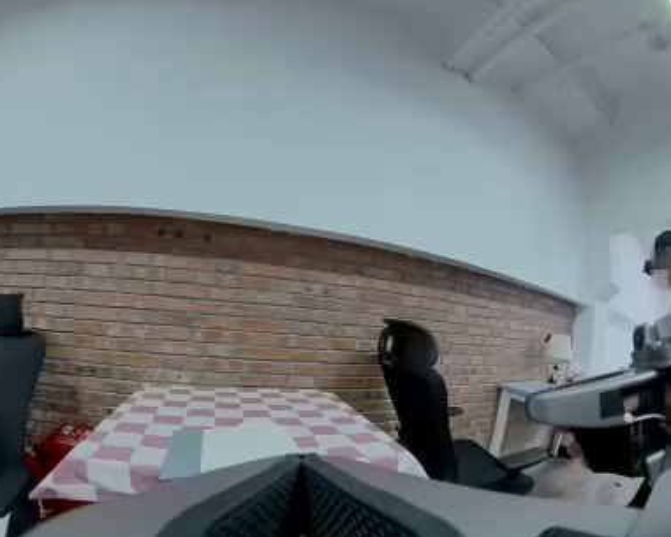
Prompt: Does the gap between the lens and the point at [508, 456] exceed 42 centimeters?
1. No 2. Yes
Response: 2. Yes

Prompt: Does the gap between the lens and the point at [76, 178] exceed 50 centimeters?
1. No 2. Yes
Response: 2. Yes

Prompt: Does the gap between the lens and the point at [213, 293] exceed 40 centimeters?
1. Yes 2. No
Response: 1. Yes

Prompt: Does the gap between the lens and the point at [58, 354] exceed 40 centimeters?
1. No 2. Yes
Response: 2. Yes

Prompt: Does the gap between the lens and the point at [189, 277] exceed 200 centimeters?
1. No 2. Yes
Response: 1. No

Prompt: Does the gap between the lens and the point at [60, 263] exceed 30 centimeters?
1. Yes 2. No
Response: 1. Yes

